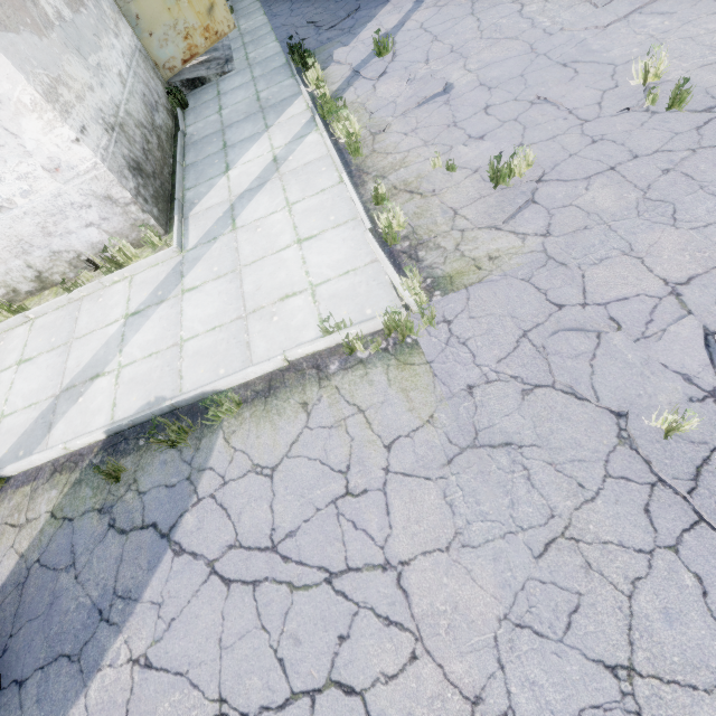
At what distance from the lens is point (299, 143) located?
6.93 metres

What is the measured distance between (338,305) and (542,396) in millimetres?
2524

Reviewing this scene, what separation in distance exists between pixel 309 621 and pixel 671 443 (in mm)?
3218

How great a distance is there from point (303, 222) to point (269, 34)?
9.41 metres

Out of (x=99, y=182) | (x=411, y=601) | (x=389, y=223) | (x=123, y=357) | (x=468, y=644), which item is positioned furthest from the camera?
(x=99, y=182)

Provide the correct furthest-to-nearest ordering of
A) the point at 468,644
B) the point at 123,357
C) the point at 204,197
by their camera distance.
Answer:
the point at 204,197 > the point at 123,357 > the point at 468,644

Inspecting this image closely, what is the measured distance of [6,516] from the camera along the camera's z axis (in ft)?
14.2

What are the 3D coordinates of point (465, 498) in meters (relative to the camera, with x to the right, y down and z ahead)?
(0.92, 1.20, 3.05)

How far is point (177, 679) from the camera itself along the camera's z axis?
297 cm

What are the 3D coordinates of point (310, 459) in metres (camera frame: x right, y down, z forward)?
(-0.48, 1.02, 3.62)

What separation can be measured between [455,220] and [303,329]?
8.07 ft

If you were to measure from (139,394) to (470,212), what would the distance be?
16.4 ft

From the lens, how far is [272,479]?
11.9 ft

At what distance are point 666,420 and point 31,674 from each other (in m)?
6.03

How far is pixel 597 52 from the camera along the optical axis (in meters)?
5.74

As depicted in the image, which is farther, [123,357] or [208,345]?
[123,357]

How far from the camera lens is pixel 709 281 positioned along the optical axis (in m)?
3.40

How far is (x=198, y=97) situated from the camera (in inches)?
383

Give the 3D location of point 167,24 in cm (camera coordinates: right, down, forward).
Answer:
(-498, -872, 935)

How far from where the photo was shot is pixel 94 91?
600 centimetres

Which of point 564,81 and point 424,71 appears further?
point 424,71

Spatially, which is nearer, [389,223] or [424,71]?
[389,223]

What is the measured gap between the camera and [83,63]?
19.7 feet
